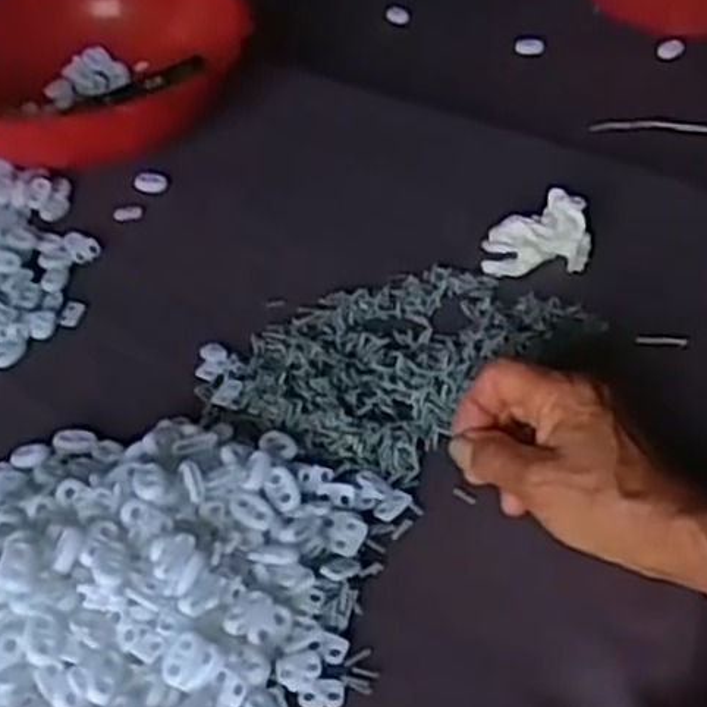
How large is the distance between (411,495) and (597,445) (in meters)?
0.102

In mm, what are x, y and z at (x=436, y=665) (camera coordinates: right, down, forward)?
(34, 128, 453)

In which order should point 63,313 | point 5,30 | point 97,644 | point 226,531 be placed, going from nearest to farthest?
point 97,644
point 226,531
point 63,313
point 5,30

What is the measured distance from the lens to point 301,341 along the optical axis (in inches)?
23.97

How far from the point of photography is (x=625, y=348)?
0.598m

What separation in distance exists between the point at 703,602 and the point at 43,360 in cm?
37.3

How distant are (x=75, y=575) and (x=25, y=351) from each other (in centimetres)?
20.2

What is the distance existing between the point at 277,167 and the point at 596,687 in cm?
41.7

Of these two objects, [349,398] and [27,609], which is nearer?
[27,609]

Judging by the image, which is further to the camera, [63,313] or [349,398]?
[63,313]

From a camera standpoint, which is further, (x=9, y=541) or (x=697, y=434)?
(x=697, y=434)

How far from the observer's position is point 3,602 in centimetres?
44.9

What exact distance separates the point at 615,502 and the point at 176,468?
202mm

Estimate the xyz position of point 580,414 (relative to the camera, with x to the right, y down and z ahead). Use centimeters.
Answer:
(9.6, 2.6, 46.9)

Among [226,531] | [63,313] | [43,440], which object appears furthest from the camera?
[63,313]

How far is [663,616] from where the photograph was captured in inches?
18.23

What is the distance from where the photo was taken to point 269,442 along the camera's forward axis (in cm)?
53.5

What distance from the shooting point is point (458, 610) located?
1.561ft

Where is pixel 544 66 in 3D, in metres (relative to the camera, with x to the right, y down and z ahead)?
(0.158, -0.237, 0.908)

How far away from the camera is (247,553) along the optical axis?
485mm

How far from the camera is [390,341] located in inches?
23.98

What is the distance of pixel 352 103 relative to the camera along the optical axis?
841 millimetres

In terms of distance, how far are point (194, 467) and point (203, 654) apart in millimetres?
98
